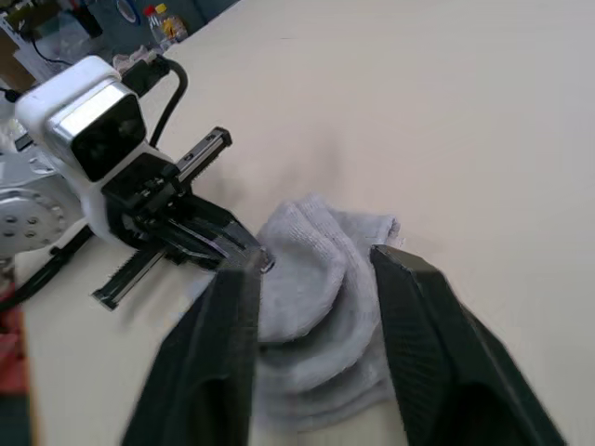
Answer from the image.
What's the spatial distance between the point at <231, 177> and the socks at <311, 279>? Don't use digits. One hundred forty-eight millimetres
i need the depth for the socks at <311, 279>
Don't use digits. One hundred forty-eight millimetres
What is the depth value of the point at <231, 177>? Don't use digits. Two hundred seventy-two millimetres
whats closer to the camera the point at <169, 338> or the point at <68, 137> The point at <169, 338>
